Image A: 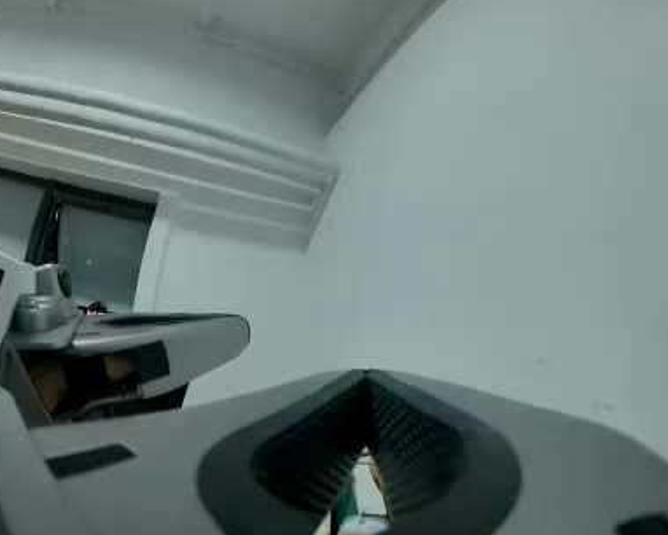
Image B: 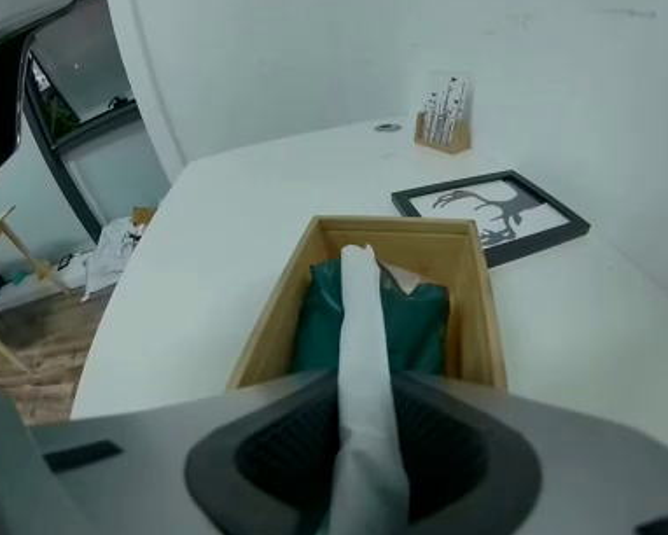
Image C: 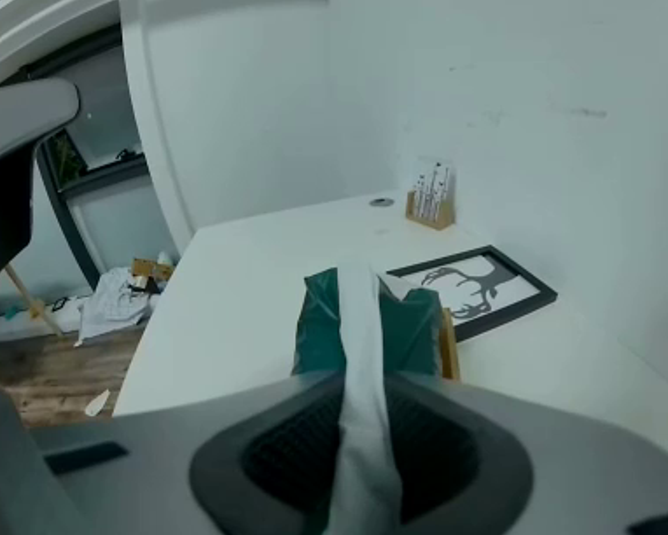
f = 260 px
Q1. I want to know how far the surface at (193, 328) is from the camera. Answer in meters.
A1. roughly 0.36 m

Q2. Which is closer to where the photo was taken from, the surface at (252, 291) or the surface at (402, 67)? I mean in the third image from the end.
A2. the surface at (402, 67)

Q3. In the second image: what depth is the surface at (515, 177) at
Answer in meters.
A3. roughly 0.31 m

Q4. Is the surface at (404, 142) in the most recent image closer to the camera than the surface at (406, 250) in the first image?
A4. yes

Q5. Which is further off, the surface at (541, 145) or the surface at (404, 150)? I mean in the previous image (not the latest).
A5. the surface at (404, 150)

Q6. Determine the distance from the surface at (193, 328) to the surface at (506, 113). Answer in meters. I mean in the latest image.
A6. roughly 0.55 m

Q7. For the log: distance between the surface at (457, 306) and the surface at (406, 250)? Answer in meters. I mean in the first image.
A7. roughly 0.28 m

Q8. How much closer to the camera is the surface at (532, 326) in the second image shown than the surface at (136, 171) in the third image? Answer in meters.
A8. 1.11 m

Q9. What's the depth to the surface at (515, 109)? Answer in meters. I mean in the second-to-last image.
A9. roughly 0.28 m

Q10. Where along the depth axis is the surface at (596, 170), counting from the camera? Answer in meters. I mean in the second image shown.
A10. roughly 0.19 m

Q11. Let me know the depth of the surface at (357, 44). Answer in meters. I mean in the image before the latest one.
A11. roughly 0.76 m

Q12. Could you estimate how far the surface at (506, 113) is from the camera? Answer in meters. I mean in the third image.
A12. roughly 0.29 m

